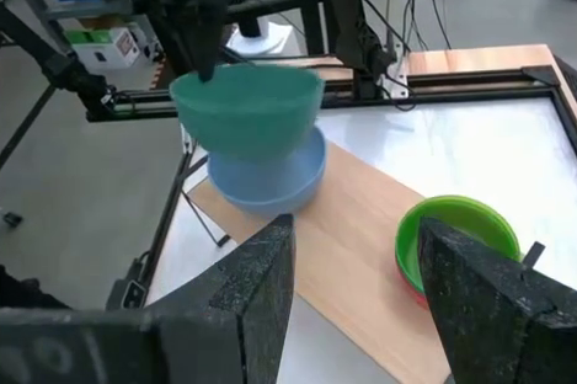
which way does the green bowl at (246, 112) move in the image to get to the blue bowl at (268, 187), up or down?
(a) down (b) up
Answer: (a) down
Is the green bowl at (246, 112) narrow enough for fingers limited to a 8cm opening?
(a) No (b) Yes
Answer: (a) No
